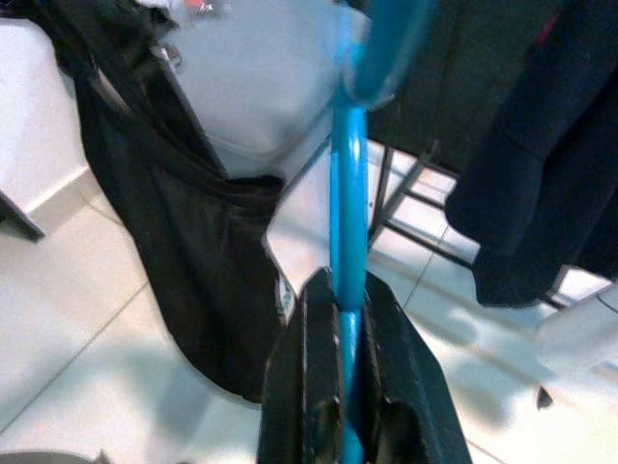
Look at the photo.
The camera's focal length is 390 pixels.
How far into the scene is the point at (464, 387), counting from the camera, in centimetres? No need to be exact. 74 centimetres
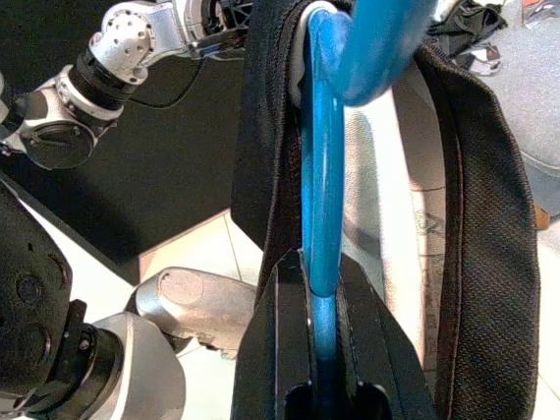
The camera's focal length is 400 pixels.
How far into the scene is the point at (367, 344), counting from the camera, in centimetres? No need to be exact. 7 centimetres
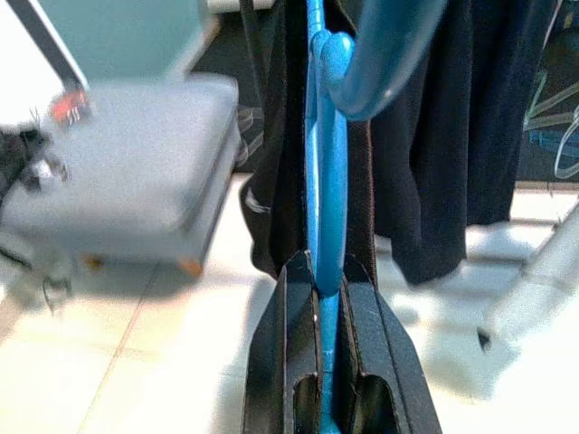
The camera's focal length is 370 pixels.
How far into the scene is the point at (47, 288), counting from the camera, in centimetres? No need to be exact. 107 centimetres
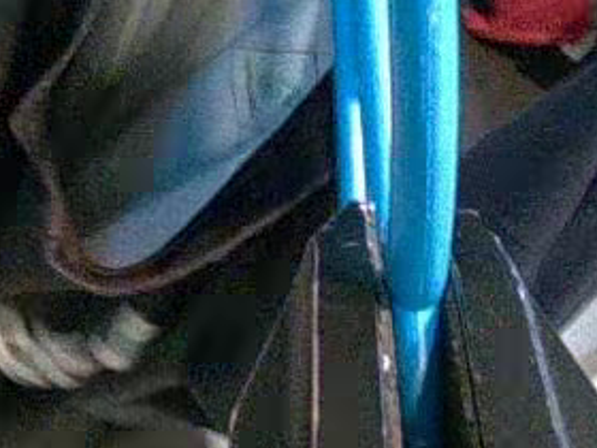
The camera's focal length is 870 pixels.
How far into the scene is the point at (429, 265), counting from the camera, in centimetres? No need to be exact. 8 centimetres
